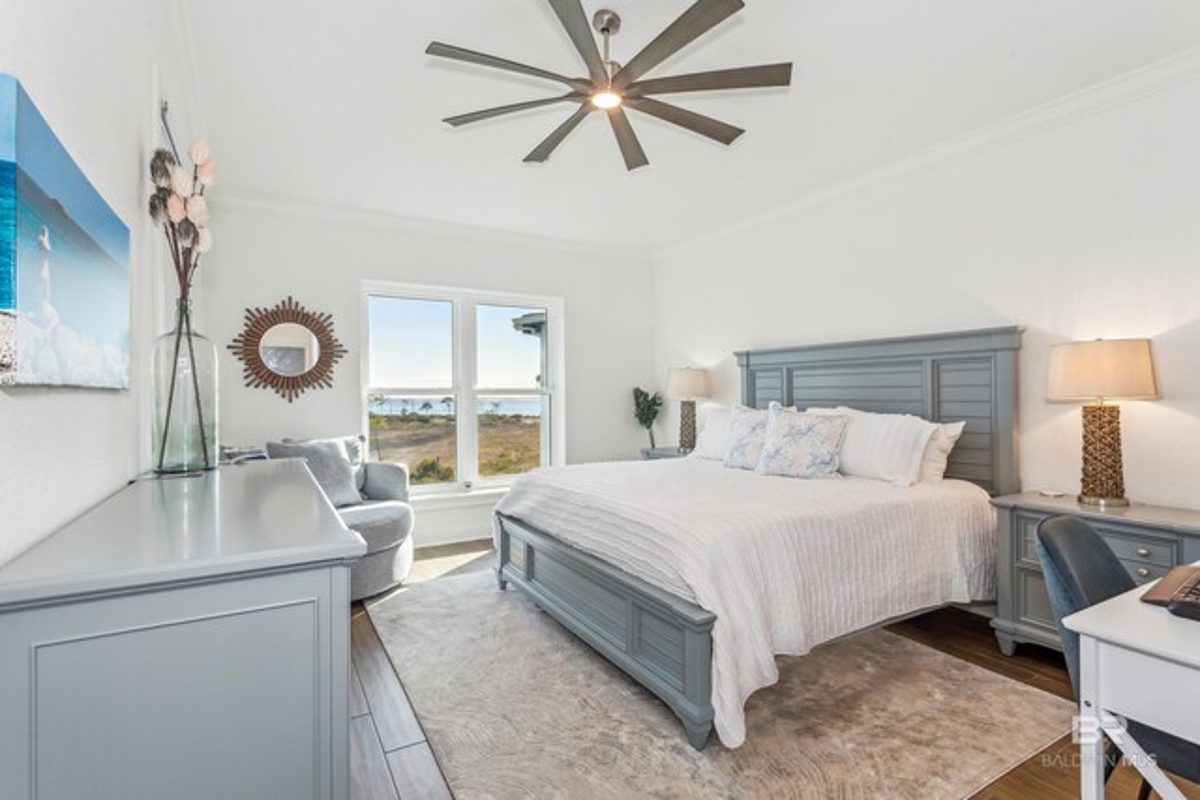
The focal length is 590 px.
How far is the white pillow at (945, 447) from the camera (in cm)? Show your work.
Endpoints: (951, 422), (926, 482)
Actual size ≈ 35.4 cm
Apparent size = √((951 − 926)² + (482 − 422)²) = 65 px
Distance from the camera = focal length × actual size ÷ apparent size = 590 × 35.4 ÷ 65 = 321.3 cm
